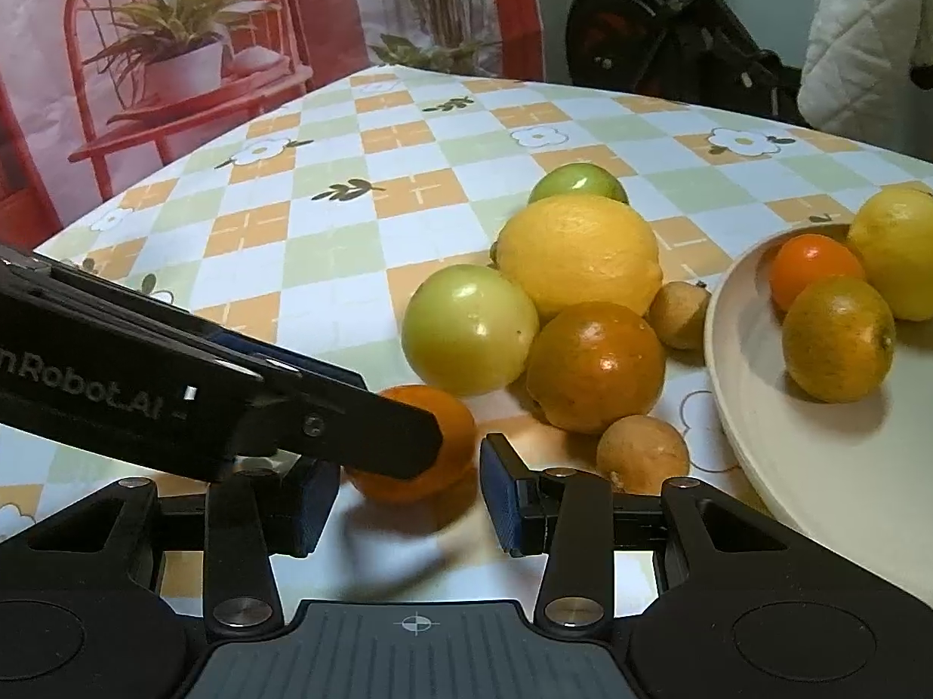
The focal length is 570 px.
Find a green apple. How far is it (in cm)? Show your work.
Pixel: (471, 323)
Opposite edges: (406, 307), (528, 351)
Apparent size = √((528 - 406)² + (351 - 307)²) = 130 px
Physical size ≈ 4.5 cm
Distance from the camera = focal length · physical size / apparent size = 570 · 4.5 / 130 = 19.7 cm
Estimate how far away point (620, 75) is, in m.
1.20
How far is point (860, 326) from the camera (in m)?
0.14
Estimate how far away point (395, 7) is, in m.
0.95
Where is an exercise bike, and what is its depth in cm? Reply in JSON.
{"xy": [647, 28], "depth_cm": 104.9}
